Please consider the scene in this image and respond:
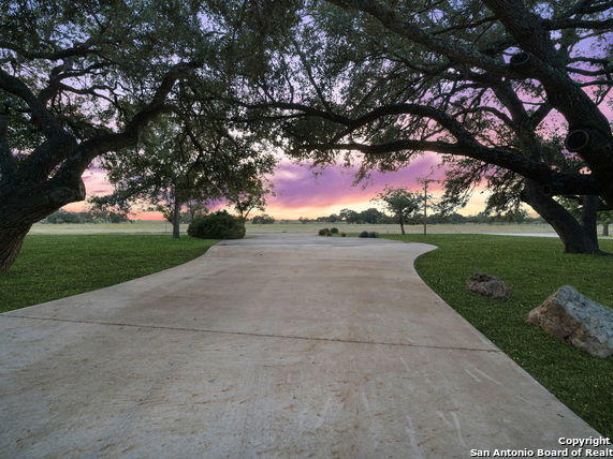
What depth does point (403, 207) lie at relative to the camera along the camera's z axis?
3470 cm

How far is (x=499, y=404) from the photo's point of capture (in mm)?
2048

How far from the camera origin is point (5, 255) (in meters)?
6.38

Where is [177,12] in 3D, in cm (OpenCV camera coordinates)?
(-286, -481, 596)

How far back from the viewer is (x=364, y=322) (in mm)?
3644

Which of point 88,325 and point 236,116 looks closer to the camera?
point 88,325

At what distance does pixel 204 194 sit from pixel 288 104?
539 cm

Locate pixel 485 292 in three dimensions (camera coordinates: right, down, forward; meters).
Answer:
(3.33, 1.17, 5.19)

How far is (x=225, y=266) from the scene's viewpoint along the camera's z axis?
7926 mm

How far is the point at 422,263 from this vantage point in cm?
913

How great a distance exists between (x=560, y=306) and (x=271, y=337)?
359 centimetres

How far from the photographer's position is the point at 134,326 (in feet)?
11.0

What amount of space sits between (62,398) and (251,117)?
7.44 m

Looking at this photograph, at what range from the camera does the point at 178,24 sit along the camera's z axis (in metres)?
6.03

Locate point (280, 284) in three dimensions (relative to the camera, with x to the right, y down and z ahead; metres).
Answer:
(-0.55, 1.16, 5.70)

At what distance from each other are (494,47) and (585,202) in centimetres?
973

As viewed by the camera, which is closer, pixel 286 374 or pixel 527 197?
pixel 286 374

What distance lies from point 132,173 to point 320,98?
8.12 m

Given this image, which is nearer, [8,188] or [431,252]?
[8,188]

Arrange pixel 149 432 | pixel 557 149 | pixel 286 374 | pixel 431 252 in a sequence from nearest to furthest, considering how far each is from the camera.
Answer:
pixel 149 432 < pixel 286 374 < pixel 557 149 < pixel 431 252

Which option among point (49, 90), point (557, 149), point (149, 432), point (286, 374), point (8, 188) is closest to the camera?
point (149, 432)

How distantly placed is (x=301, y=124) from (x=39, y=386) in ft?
24.4

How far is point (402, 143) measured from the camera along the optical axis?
6.04m
